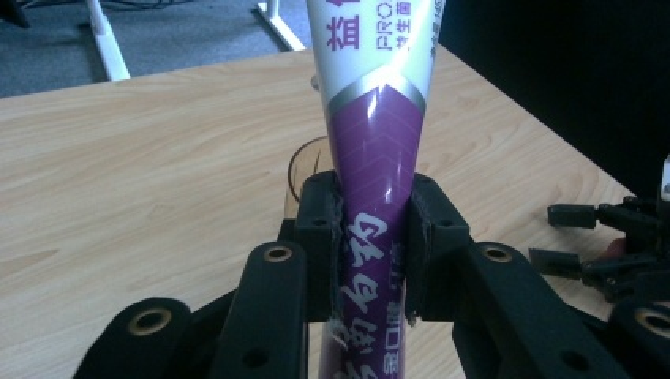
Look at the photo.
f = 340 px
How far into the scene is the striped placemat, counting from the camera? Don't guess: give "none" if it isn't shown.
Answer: none
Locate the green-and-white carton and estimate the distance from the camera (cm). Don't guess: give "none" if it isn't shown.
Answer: none
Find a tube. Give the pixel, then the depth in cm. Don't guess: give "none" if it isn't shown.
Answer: (372,149), 8.5 centimeters
